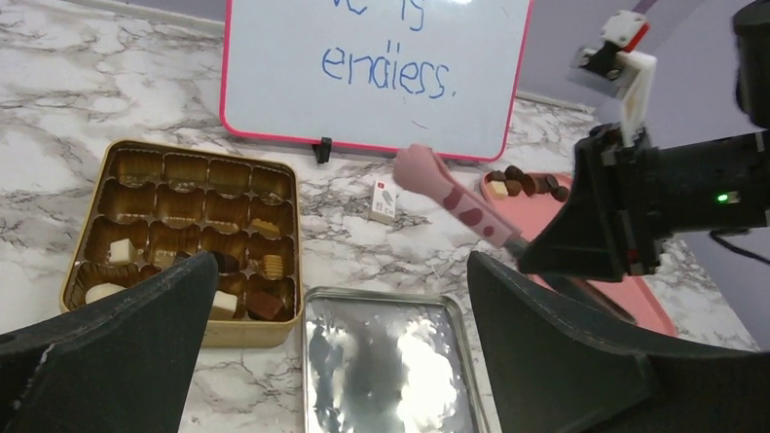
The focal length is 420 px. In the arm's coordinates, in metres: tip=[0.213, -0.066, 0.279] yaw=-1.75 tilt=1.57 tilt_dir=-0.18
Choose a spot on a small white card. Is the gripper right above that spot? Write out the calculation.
Small white card: pixel (385, 200)
Going straight down, the gripper lands at: (233, 428)
Offset right in the picture ≈ 0.138 m
Offset up in the picture ≈ 0.267 m
Picture right, in the arm's axes = (cos(yaw), sin(yaw)) = (cos(-1.75), sin(-1.75)) = (-0.178, -0.984)
Picture up, in the arm's axes = (-sin(yaw), cos(yaw)) = (0.984, -0.178)
Move = offset right * picture right + offset up * picture up = 0.138 * (-0.178, -0.984) + 0.267 * (0.984, -0.178) = (0.238, -0.183) m
New position = tip + move = (0.213, -0.066) + (0.238, -0.183) = (0.451, -0.249) m
Length of the move = sqrt(0.238^2 + (-0.183)^2) = 0.300 m
Lined up (within 0.02 m)? 0.300 >= 0.02, so no
